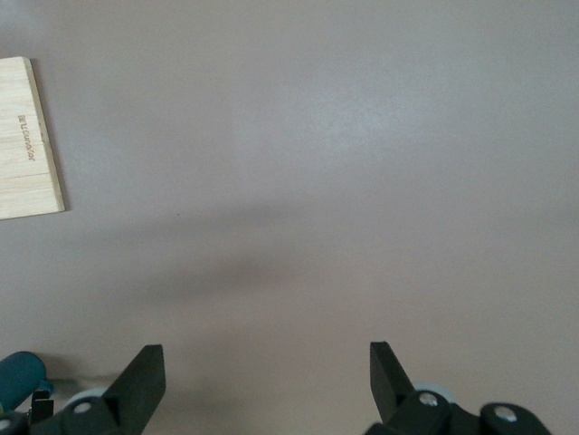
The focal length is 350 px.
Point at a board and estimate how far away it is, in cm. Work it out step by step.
Position in the image: (29, 180)
Endpoints: (32, 69), (32, 215)
Apparent span = 215 − 69 = 146 px
Actual span ≈ 22.3 cm
Distance from the camera = focal length × actual span ÷ apparent span = 350 × 22.3 ÷ 146 = 53.5 cm
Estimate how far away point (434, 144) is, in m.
0.545
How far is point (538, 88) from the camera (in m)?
0.527
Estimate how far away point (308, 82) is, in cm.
53.2
